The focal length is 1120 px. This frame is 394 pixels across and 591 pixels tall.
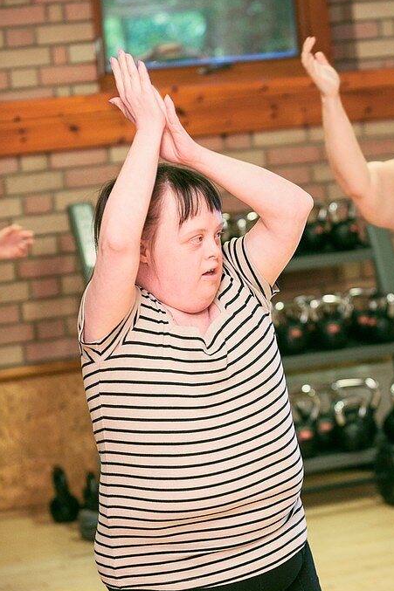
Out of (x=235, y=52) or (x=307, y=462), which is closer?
(x=307, y=462)

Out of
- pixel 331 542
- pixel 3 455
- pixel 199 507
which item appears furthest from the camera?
pixel 3 455

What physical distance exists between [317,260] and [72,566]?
1745 mm

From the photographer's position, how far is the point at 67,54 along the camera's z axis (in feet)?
17.4

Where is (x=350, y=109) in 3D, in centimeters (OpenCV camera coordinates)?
(75, -91, 550)

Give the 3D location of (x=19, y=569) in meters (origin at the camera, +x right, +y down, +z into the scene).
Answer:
(-0.69, 1.07, 4.31)

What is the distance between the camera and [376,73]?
5.51 meters

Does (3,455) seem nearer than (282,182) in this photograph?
No

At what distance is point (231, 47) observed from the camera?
5.67 m

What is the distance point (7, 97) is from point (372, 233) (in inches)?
71.3

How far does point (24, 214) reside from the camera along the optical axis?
5.23 metres

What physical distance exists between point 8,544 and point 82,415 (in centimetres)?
82

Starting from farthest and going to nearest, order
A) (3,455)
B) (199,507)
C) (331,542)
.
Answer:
(3,455) > (331,542) > (199,507)

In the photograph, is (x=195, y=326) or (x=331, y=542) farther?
(x=331, y=542)

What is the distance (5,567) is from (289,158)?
240cm

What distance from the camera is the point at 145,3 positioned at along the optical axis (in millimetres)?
5552

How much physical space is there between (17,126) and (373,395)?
203cm

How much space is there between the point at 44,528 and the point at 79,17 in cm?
238

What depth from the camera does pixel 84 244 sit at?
4.87 meters

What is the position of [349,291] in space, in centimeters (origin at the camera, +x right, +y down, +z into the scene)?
(71, -2, 520)

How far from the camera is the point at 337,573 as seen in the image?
3886 mm

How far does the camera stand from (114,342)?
173cm

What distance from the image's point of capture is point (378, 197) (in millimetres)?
2567
